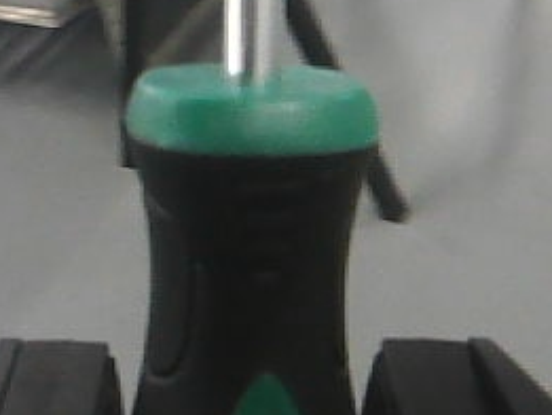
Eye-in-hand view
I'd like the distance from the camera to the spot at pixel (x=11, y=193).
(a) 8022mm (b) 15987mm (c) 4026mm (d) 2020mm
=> d
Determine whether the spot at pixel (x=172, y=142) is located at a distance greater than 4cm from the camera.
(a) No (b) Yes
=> b
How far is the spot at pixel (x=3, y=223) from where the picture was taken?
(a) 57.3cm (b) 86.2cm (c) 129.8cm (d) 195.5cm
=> d
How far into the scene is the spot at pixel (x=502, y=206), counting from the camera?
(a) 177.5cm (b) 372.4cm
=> a
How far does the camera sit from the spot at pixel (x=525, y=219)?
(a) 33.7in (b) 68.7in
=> b
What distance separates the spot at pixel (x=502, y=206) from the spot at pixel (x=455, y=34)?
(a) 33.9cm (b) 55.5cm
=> b
